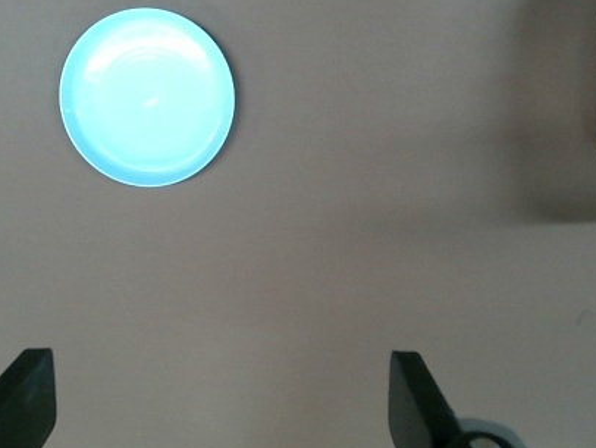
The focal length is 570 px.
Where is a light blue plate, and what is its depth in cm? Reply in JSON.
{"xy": [146, 81], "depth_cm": 60.0}
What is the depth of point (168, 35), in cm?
58.9
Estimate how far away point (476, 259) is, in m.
0.618
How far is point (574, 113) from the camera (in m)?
0.589
